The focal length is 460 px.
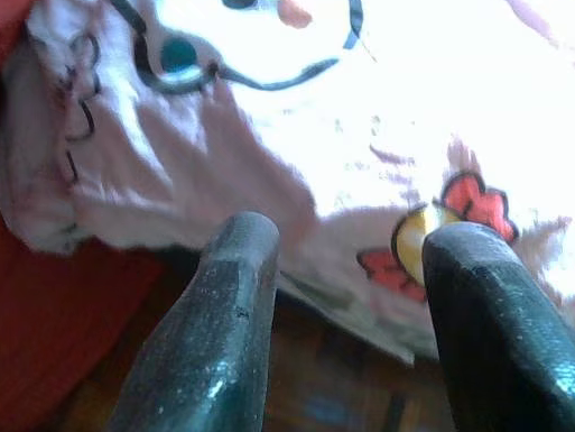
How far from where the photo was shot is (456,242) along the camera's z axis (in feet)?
0.279

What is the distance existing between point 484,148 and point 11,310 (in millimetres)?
461

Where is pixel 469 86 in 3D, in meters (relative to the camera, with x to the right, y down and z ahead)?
(0.126, -0.090, 0.304)

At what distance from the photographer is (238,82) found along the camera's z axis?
294 millimetres

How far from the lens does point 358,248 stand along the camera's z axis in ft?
0.995

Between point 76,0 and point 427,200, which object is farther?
point 76,0

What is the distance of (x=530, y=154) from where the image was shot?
0.290 metres

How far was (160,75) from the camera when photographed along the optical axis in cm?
30.2

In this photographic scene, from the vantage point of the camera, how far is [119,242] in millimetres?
354

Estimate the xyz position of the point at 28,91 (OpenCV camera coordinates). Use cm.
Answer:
(-19.9, -9.6, 36.0)

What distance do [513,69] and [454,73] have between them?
4.8 centimetres

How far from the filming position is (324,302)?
1.434 ft

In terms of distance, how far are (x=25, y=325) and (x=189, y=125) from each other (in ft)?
1.087

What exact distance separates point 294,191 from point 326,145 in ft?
0.119

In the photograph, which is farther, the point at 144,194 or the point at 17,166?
the point at 17,166

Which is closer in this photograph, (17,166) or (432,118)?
(432,118)

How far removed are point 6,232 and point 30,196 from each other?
6.8cm

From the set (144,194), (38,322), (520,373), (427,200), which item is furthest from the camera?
(38,322)

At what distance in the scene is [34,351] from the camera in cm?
51.6

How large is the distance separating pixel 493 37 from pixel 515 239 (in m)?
0.153

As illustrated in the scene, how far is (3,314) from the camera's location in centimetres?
45.7

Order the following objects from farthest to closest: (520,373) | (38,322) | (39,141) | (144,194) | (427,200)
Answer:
1. (38,322)
2. (39,141)
3. (144,194)
4. (427,200)
5. (520,373)

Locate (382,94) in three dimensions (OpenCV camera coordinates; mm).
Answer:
(64, -81, 298)
